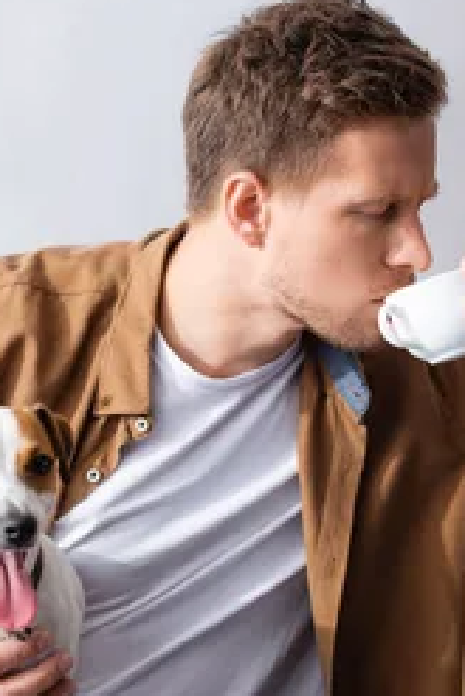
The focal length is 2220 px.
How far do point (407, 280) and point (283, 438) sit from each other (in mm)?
181

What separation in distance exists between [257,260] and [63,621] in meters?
0.48

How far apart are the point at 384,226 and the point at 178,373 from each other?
0.22 m

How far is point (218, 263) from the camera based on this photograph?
192 cm

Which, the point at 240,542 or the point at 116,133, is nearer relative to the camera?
the point at 240,542

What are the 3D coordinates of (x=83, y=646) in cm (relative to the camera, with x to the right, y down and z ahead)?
(-12, 24, 183)

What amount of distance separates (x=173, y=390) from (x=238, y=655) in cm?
23

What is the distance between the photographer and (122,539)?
6.15ft

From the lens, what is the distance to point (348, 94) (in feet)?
6.01

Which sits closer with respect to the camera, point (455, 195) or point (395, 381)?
point (395, 381)

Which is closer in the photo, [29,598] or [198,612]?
[29,598]

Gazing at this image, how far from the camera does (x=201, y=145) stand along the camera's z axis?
1966mm

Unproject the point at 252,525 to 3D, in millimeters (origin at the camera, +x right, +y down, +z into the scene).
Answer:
(17, 153, 1920)

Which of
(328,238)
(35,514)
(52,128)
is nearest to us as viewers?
(35,514)

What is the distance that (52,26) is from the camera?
3.42m

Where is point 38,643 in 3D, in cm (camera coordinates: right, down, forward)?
(-13, 19, 145)

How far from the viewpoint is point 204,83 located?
1.97 meters

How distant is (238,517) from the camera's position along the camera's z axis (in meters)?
1.91

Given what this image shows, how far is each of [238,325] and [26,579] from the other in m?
0.54

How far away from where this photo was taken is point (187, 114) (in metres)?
2.00

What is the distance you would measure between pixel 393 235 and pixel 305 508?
0.25 meters

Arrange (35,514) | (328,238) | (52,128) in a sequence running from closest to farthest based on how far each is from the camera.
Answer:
(35,514) < (328,238) < (52,128)

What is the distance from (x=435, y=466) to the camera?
1.99m
